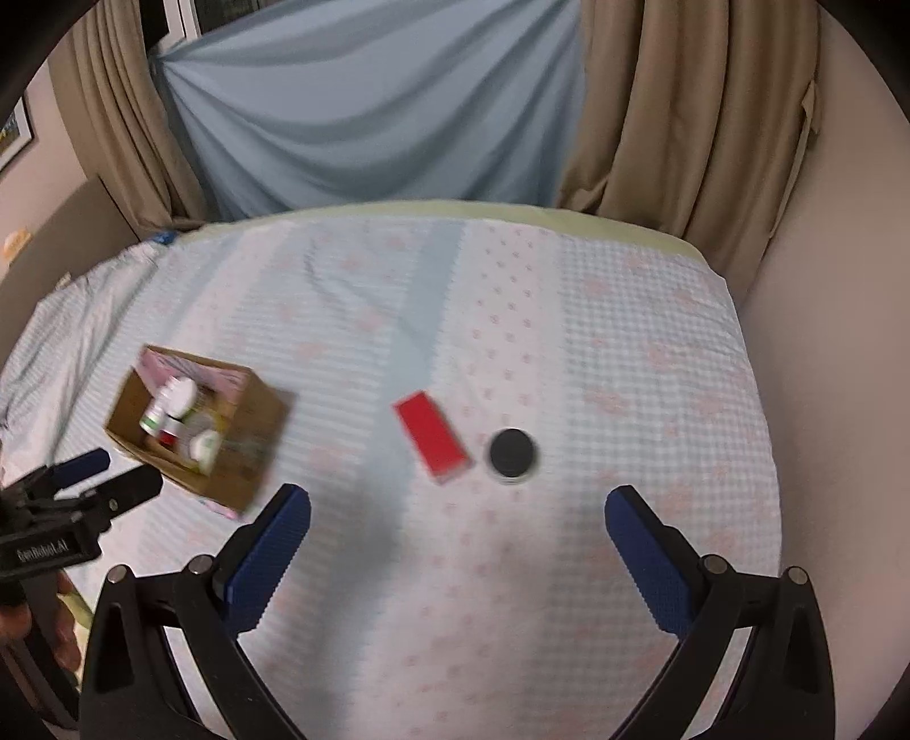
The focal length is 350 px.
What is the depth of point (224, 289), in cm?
61.4
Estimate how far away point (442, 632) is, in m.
0.295
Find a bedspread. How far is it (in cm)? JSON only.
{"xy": [625, 353], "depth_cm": 44.5}
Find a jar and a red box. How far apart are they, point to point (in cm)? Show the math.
Jar: at (512, 452), depth ≈ 35.5 cm
Red box: at (431, 436), depth ≈ 37.7 cm
Difference in the image plane ≈ 8.5 cm
Depth difference = 37.7 - 35.5 = 2.2 cm
Distance = √(difference in the image plane² + depth difference²) = √(8.5² + 2.2²) = 8.8 cm
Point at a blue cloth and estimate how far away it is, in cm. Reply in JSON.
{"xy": [370, 102], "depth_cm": 65.7}
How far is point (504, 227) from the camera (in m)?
0.596
